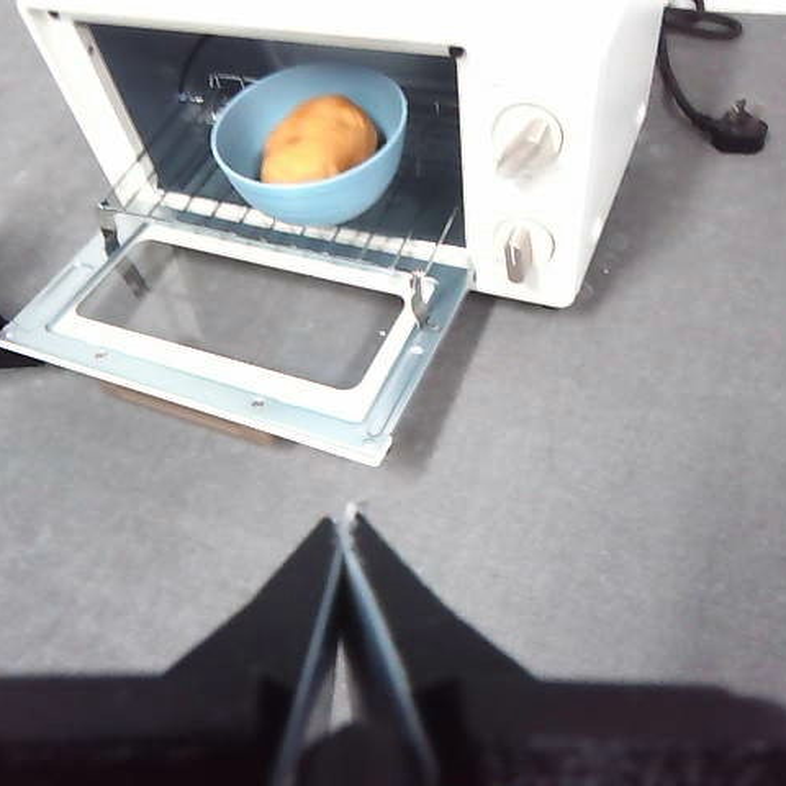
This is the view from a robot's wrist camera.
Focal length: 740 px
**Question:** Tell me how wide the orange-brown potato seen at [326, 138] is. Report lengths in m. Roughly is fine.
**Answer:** 0.07 m

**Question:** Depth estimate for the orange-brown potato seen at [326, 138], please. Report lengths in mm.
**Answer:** 435 mm

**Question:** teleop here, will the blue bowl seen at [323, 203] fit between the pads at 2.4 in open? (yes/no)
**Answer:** no

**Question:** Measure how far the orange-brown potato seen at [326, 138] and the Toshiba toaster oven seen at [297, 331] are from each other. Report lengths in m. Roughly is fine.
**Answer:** 0.15 m

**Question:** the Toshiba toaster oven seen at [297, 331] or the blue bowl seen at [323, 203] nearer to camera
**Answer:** the blue bowl

